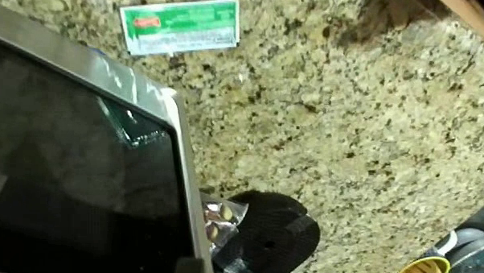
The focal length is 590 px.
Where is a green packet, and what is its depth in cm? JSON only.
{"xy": [191, 26], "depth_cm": 47.8}
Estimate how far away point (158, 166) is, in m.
0.420
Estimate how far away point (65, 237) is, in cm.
32.5
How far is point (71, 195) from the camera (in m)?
0.350
